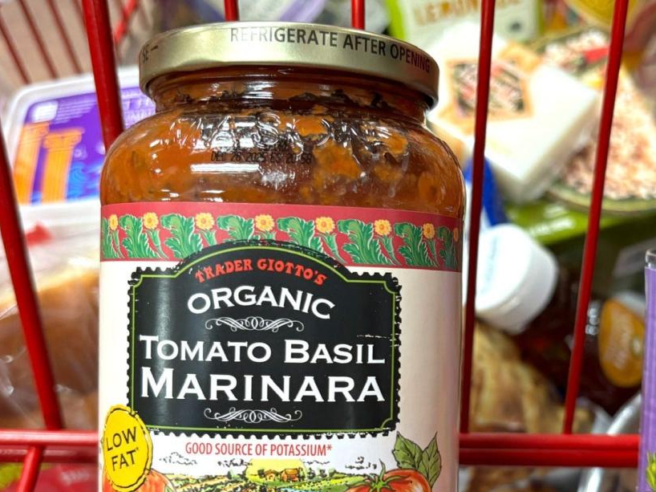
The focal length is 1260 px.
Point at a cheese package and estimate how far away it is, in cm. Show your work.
Position in the image: (515, 111)
Endpoints: (437, 45), (568, 159)
Apparent size = √((568 − 437)² + (159 − 45)²) = 174 px
True size ≈ 7.1 cm
Depth = focal length × true size / apparent size = 1260 × 7.1 / 174 = 51.4 cm
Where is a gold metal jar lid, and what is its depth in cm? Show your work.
Position in the image: (288, 50)
Endpoints: (144, 45), (433, 58)
Apparent size = √((433 − 144)² + (58 − 45)²) = 289 px
True size ≈ 7.2 cm
Depth = focal length × true size / apparent size = 1260 × 7.2 / 289 = 31.4 cm
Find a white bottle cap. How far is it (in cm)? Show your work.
Position in the image: (512, 278)
Endpoints: (512, 223), (514, 334)
Apparent size = √((514 − 512)² + (334 − 223)²) = 111 px
True size ≈ 4.1 cm
Depth = focal length × true size / apparent size = 1260 × 4.1 / 111 = 46.5 cm
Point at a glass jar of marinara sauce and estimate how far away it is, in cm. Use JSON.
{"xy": [279, 382], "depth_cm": 31.4}
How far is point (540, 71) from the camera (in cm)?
52.0
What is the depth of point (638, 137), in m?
0.520
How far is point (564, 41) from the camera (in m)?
0.547
